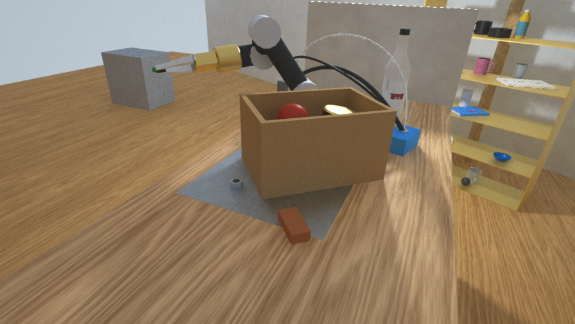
Can you tell how far the nut at (236, 183) is from the camera? (in centimeters) Leave out the unit.
Answer: 71.1
What is the direct line distance between the block at (294, 225) and the nut at (236, 183)? (in centimeters) Leave out the unit.
Answer: 19.4
Hey, which is nearer the camera, pixel (0, 213) or the bottle at (393, 75)?
Answer: bottle at (393, 75)
